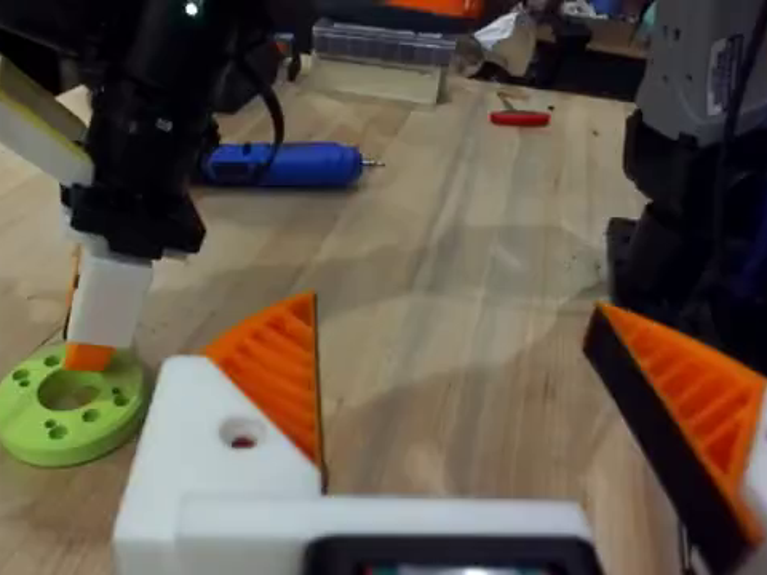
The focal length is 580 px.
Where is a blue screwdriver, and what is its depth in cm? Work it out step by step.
Pixel: (315, 165)
Opposite edges: (292, 142), (292, 186)
Size in pixels = 186 - 142 = 44 px
True size ~ 4.3 cm
Distance from the camera = focal length * true size / size in pixels = 580 * 4.3 / 44 = 56.7 cm
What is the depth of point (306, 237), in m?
0.535
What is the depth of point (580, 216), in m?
0.587
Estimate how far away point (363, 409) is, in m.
0.374
